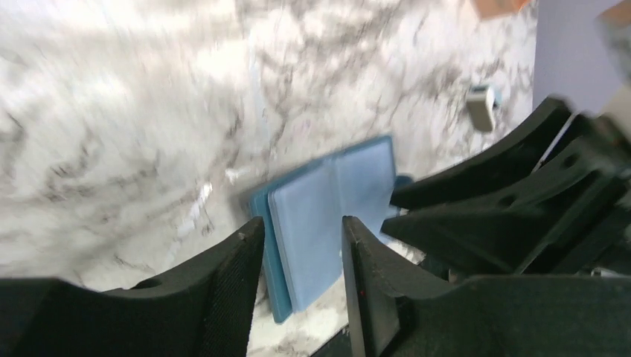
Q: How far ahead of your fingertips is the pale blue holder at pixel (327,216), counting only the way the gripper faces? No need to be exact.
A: I'd say 0.06 m.
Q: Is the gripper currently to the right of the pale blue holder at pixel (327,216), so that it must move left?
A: No
